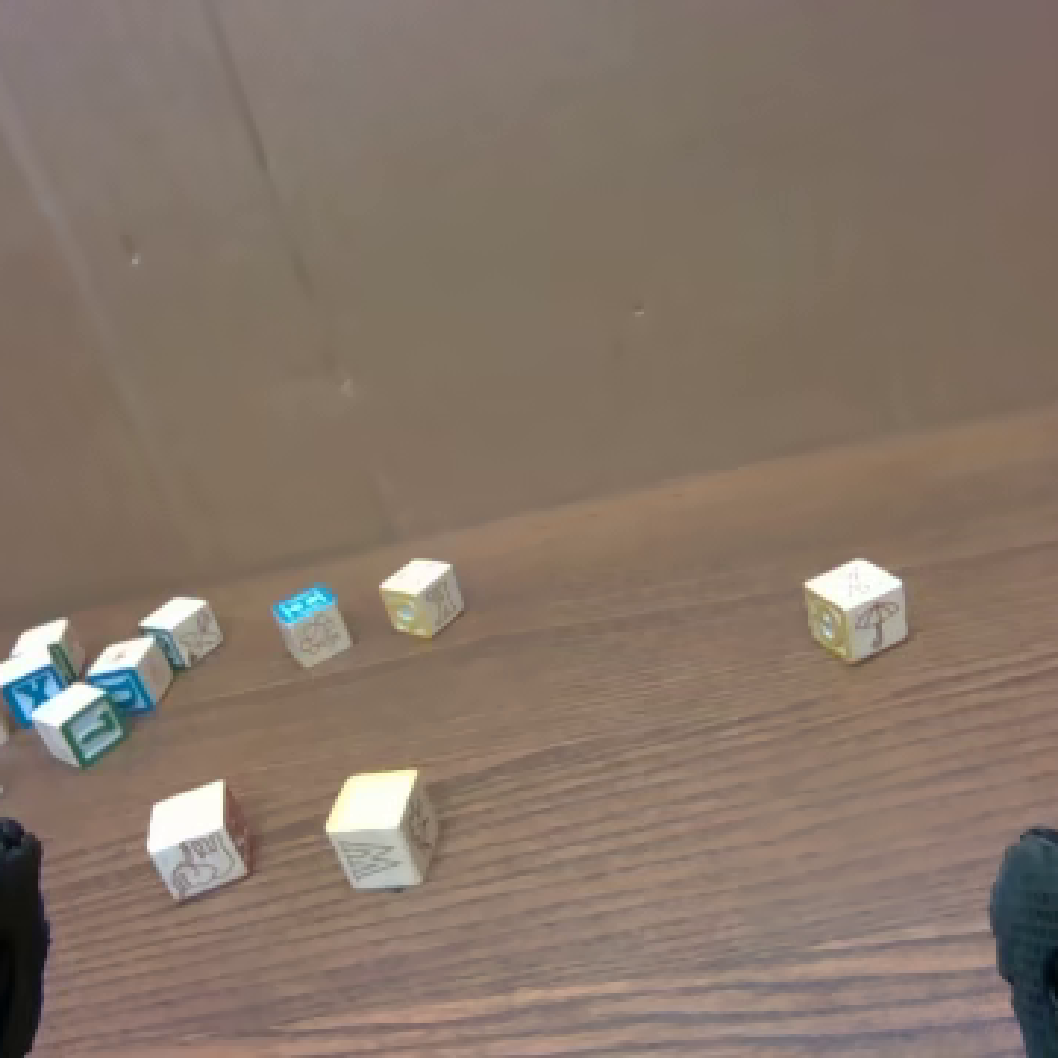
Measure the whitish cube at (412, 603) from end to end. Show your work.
Real size ≈ 4.1 cm
Edges: (389, 615), (454, 582)
Size in the image = sqrt((454 - 389)^2 + (615 - 582)^2) = 73 px
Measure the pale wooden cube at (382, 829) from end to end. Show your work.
Real size ≈ 4.2 cm
Edges: (382, 774), (382, 889)
Size in the image = 889 - 774 = 115 px
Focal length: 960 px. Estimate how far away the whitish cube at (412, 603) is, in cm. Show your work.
Depth = focal length * real size / size in the image = 960 * 4.1 / 73 = 53.9 cm
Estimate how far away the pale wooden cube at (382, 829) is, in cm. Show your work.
Depth = focal length * real size / size in the image = 960 * 4.2 / 115 = 35.1 cm
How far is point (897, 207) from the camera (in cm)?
54.3
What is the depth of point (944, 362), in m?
0.582
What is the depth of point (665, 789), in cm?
37.1
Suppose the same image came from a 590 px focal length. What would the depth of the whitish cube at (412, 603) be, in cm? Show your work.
Depth = focal length * real size / size in the image = 590 * 4.1 / 73 = 33.1 cm
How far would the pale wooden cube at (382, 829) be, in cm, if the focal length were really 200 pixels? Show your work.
Depth = focal length * real size / size in the image = 200 * 4.2 / 115 = 7.3 cm
